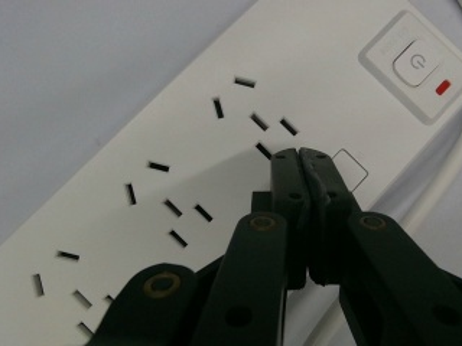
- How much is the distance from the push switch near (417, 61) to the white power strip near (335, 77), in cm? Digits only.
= 3.1
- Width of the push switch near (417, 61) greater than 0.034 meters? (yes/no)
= No
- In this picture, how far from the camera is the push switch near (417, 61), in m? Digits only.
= 0.116
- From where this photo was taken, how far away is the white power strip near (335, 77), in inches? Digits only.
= 4.6
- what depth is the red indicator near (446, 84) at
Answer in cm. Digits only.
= 11.8
